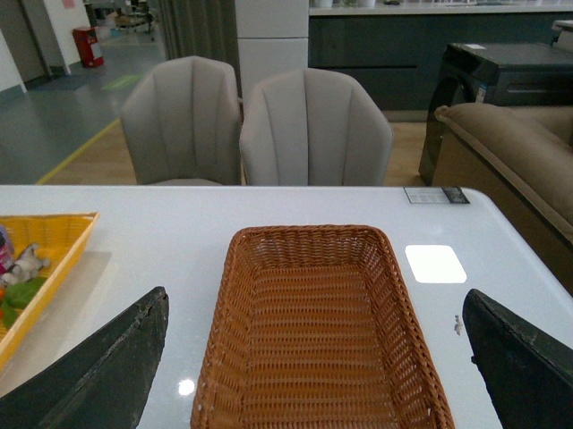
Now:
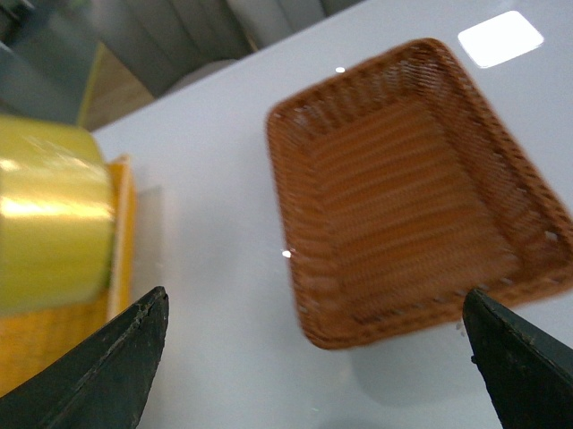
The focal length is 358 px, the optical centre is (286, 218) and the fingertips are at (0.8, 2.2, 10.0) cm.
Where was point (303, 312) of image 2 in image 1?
[199, 410]
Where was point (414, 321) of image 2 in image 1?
out of view
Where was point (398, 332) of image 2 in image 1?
out of view
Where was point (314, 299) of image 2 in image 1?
[212, 403]
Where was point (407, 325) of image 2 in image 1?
out of view
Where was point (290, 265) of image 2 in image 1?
[204, 362]
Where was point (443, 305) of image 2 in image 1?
out of view
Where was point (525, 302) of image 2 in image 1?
out of view
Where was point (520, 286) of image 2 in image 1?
out of view
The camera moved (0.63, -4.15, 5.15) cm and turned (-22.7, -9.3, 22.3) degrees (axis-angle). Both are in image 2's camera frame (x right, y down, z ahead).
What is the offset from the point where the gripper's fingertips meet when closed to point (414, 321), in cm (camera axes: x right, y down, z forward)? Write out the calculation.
Match in image 1: out of view, so can't triangulate
Depth by eye ~ 30.1 cm
Right of the camera = (x - centre x) * depth / focal length = (414 - 286) * 30.1 / 358 = 10.8 cm
Down from the camera = (y - centre y) * depth / focal length = (321 - 218) * 30.1 / 358 = 8.7 cm
From the fingertips = (right, down, depth) - fingertips = (10.8, 8.7, 30.1) - (0.8, 2.2, 10.0) = (10.0, 6.5, 20.1) cm
Between the fingers? no
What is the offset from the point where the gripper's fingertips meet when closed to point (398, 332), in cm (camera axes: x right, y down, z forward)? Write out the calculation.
Match in image 1: out of view, so can't triangulate
Depth by eye ~ 30.5 cm
Right of the camera ~ 9.7 cm
Down from the camera ~ 9.8 cm
From the fingertips = (right, down, depth) - fingertips = (9.7, 9.8, 30.5) - (0.8, 2.2, 10.0) = (8.9, 7.6, 20.5) cm
Between the fingers? no
